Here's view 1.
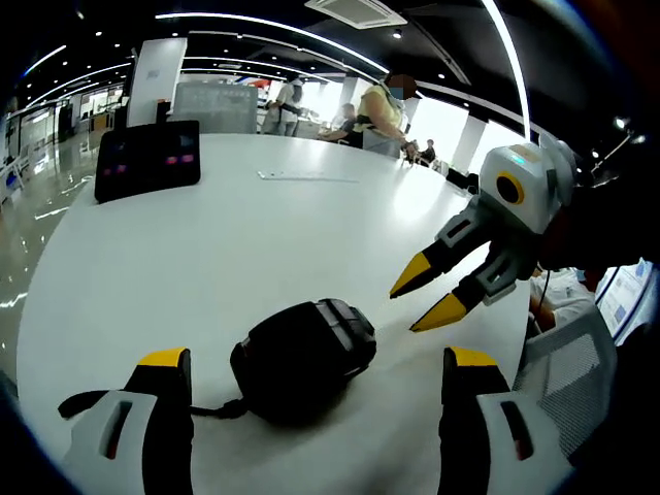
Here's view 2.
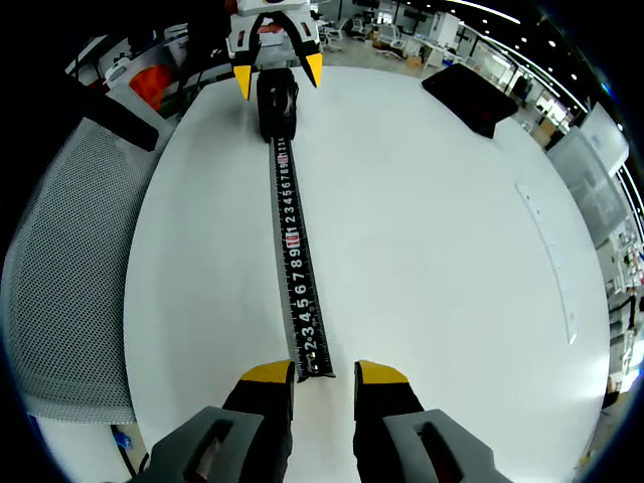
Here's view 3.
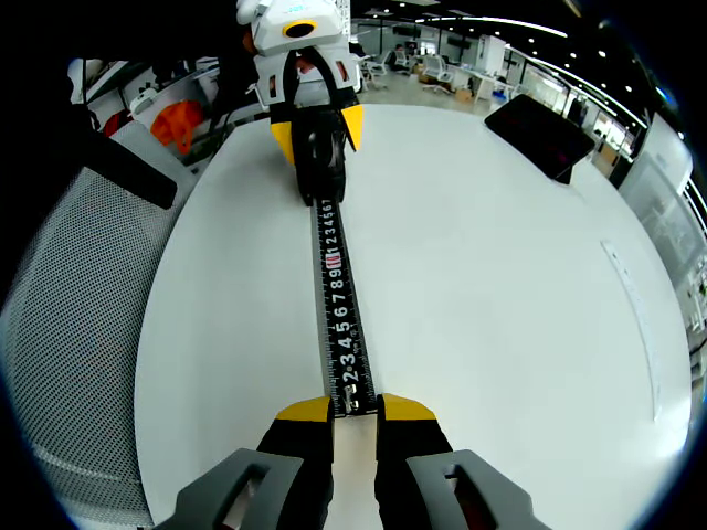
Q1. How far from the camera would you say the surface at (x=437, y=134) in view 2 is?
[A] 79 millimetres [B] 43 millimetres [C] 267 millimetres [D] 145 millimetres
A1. C

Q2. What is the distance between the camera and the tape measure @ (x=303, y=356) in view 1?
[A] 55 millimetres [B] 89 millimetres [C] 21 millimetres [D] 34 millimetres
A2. B

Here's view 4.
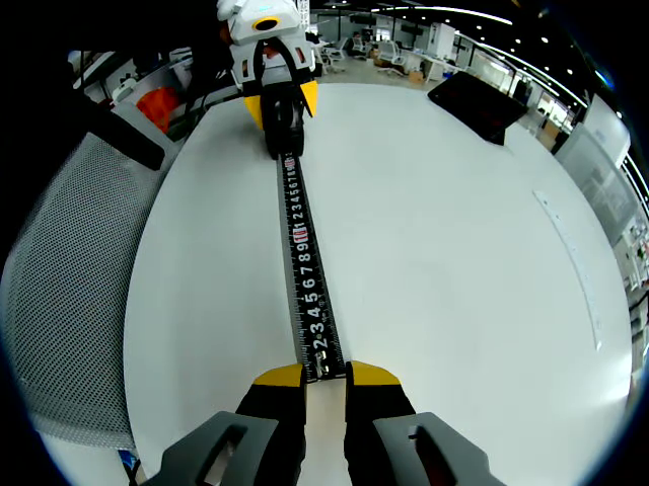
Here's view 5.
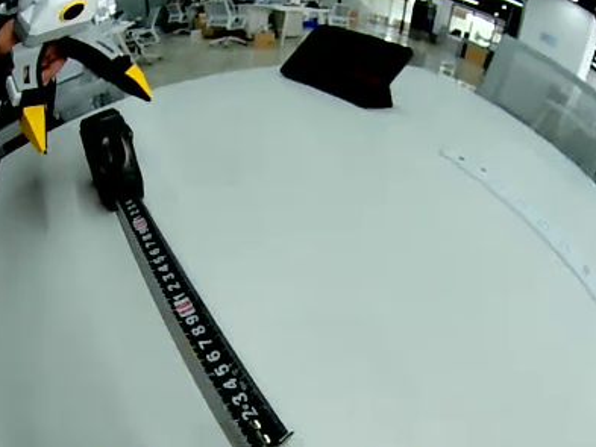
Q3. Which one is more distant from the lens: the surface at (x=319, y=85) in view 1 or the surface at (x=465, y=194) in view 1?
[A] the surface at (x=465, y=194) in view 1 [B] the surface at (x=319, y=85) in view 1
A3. B

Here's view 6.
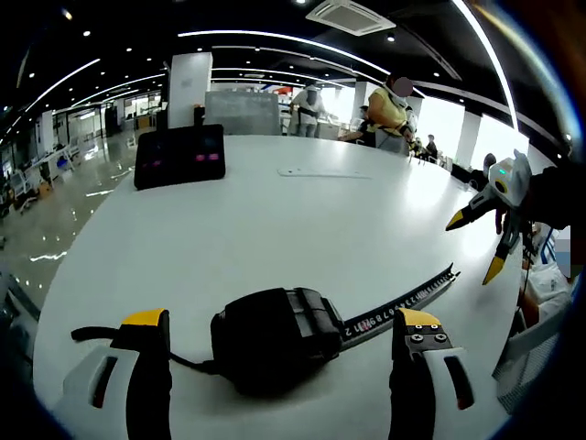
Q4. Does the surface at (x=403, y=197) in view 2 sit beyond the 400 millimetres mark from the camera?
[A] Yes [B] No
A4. B

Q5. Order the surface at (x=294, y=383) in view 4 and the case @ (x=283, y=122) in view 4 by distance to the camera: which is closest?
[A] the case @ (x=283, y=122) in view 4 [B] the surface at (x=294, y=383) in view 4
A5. B

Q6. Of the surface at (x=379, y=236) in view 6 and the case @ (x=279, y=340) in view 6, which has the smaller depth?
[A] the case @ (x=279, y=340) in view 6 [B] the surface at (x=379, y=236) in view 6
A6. A

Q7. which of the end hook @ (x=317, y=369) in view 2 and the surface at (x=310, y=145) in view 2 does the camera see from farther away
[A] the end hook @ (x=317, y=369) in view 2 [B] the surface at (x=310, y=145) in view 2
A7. B

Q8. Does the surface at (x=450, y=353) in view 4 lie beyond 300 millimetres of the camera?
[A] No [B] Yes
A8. A

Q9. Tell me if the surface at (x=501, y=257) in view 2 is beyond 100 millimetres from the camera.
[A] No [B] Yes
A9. B

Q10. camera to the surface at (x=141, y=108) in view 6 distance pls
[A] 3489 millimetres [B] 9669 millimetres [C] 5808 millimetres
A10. A

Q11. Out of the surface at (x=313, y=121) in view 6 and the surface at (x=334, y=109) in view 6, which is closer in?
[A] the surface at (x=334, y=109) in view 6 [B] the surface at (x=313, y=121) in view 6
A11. B

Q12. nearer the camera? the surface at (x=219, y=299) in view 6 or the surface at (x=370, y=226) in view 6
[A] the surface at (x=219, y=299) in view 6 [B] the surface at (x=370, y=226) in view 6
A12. A

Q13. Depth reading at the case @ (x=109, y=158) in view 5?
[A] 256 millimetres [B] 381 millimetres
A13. A

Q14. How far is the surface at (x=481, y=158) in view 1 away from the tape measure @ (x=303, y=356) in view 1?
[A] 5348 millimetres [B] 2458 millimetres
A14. A

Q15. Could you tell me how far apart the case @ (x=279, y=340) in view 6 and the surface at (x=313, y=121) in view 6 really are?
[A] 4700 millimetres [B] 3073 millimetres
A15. B

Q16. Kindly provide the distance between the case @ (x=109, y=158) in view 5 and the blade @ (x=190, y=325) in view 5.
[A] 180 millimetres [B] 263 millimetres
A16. A

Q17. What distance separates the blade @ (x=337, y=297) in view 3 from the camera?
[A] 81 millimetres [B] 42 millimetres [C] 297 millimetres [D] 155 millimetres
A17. D

